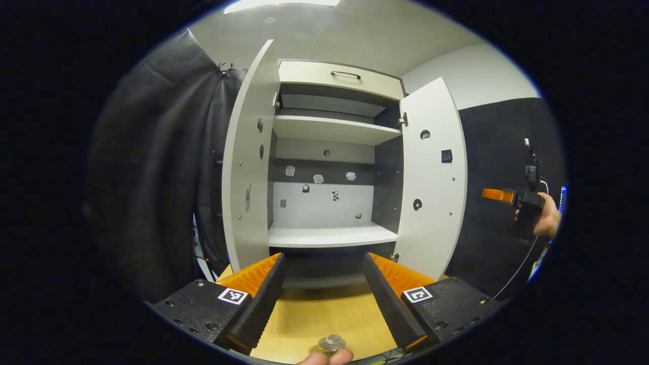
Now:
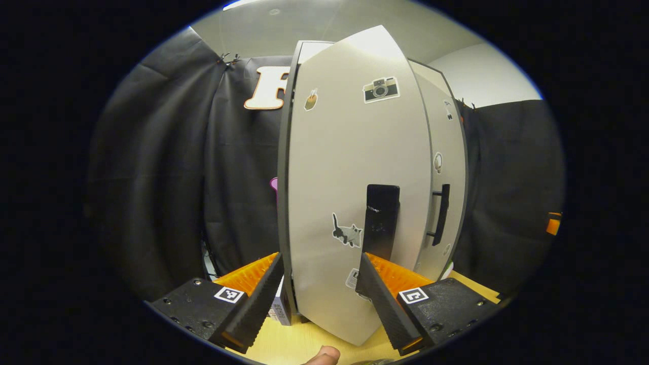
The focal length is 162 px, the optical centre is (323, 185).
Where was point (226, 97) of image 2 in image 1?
[221, 102]
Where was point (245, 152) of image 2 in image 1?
hidden
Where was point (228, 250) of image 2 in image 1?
[215, 233]
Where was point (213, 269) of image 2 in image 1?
[201, 250]
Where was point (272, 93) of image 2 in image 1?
hidden
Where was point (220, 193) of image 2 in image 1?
[212, 182]
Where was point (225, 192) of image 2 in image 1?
[216, 182]
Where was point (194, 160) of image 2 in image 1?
[193, 154]
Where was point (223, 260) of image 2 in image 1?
[210, 241]
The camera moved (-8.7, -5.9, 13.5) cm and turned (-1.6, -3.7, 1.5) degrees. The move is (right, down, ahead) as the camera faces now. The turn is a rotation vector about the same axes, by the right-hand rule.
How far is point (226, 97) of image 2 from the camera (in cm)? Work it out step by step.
In image 1: (221, 102)
Lens distortion: too large to triangulate
Depth by eye ≈ 57.2 cm
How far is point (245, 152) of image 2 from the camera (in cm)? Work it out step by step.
In image 1: hidden, so can't triangulate
Depth by eye ≈ 62.6 cm
